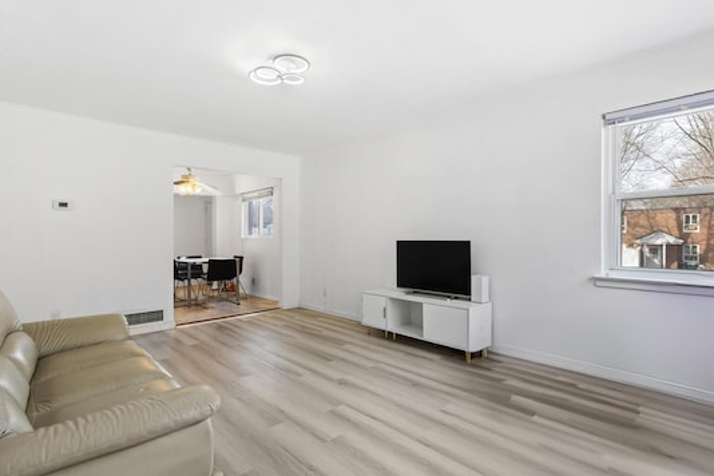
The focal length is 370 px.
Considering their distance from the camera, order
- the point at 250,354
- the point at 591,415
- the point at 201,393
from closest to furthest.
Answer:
1. the point at 201,393
2. the point at 591,415
3. the point at 250,354

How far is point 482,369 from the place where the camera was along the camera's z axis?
3255 mm

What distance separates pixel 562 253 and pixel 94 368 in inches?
138

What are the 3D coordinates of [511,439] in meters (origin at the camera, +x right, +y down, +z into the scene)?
(0.90, 1.17, 2.13)

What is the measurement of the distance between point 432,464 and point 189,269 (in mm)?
5665

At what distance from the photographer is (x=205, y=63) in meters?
2.96

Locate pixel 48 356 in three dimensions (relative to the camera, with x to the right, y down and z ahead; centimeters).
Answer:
(-198, 76, 245)

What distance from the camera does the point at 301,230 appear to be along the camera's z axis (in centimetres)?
632

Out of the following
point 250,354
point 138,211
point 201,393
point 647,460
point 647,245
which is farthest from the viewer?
point 138,211

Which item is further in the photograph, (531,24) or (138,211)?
(138,211)

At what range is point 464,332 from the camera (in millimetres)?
3465

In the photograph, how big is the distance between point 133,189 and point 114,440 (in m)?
4.22

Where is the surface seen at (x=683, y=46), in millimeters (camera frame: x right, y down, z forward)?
(2352, -1379, 2592)

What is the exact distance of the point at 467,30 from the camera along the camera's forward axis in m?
2.46

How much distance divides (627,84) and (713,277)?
1571 mm

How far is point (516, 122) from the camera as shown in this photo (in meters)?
3.50

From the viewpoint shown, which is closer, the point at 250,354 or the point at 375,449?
the point at 375,449

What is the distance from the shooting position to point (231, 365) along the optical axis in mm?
3462

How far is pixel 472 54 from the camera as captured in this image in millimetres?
2798

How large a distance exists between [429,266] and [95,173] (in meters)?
4.02

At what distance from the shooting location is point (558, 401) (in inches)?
102

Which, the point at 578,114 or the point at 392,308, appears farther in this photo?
the point at 392,308

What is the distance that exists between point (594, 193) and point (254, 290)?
6.18 meters
